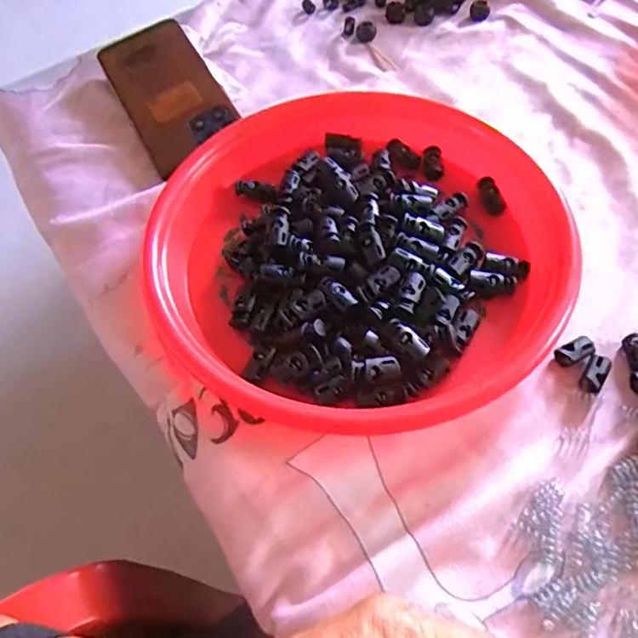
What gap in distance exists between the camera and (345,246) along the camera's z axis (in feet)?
1.065

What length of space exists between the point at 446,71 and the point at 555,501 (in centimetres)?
34.5

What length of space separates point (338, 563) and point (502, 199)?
0.250 m

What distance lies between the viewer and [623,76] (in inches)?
16.86

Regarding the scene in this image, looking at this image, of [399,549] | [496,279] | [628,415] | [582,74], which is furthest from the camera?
[582,74]

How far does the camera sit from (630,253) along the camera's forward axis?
33.9 centimetres

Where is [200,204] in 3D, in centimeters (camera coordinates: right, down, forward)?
(-7.9, -7.6, 35.9)

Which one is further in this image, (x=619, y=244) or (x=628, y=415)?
(x=619, y=244)

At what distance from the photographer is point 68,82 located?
0.437 metres

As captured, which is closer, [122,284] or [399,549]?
[399,549]

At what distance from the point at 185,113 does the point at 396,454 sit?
29.0 centimetres

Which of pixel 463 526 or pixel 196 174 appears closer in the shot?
pixel 463 526

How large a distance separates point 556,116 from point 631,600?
12.90 inches

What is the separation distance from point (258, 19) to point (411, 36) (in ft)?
0.465

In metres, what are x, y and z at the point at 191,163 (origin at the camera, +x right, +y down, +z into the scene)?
(-0.085, -0.103, 0.360)

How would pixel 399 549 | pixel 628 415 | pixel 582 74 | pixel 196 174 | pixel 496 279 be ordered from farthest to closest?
pixel 582 74 → pixel 196 174 → pixel 496 279 → pixel 628 415 → pixel 399 549

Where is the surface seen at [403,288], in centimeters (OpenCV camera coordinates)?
(4.8, -1.7, 30.9)

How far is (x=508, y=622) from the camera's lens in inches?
9.45

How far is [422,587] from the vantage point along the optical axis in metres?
0.247

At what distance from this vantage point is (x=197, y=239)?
355 mm

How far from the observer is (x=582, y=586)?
24.3 centimetres

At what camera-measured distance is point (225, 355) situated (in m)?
0.309

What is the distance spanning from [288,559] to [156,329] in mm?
146
